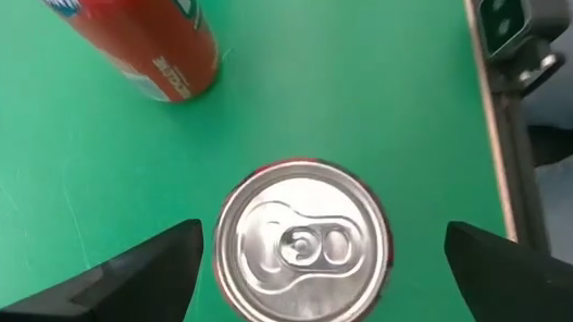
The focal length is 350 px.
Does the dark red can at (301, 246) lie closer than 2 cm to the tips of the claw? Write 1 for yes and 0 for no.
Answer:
1
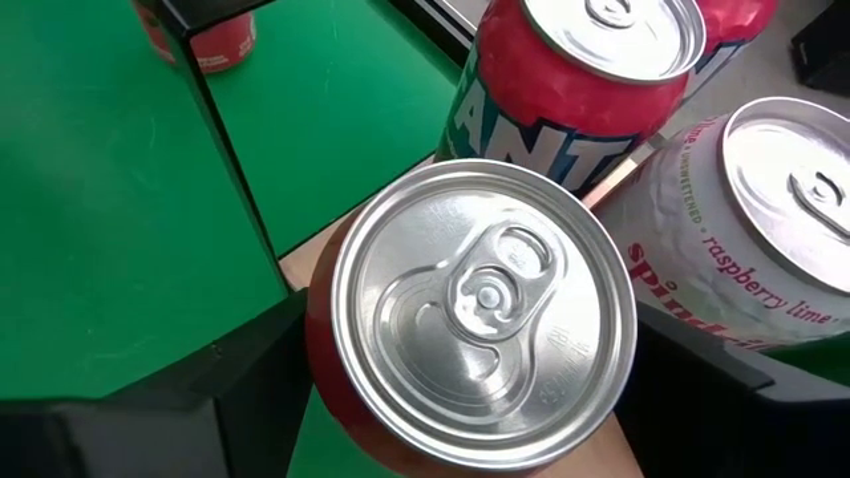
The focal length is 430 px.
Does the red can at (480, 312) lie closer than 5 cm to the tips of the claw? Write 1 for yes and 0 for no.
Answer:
1
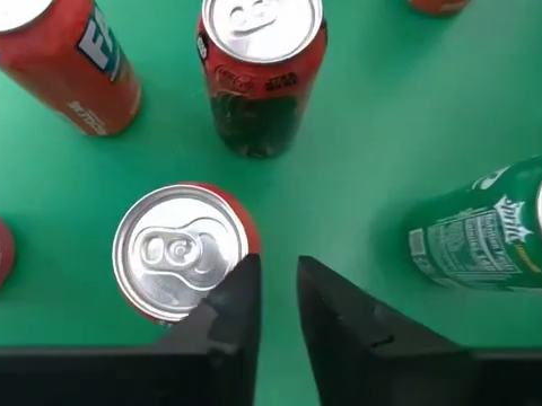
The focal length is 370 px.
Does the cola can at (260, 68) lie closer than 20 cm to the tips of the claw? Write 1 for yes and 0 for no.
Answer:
1
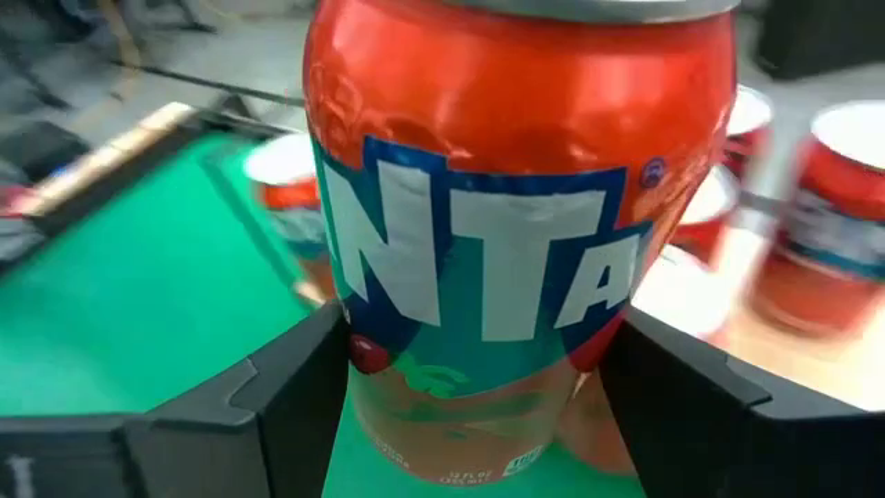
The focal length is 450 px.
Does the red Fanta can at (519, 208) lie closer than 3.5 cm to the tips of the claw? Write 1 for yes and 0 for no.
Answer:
0
